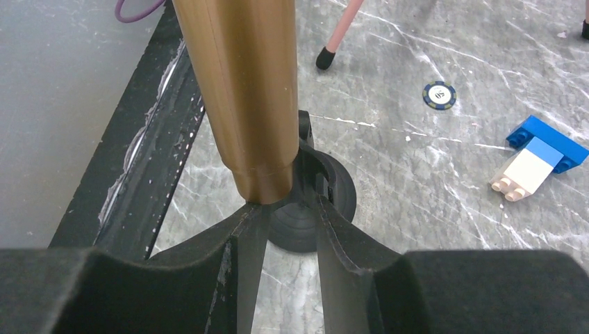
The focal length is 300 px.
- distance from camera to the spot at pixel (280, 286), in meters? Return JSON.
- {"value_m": 0.309}
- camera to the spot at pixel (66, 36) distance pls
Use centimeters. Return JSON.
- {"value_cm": 45.2}
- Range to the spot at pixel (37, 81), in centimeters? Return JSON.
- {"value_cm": 42.5}
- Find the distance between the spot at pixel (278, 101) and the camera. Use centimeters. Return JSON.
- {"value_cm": 9.6}
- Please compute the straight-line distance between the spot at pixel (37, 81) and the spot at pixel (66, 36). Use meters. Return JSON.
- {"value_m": 0.082}
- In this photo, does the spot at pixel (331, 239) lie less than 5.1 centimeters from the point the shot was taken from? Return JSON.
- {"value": false}
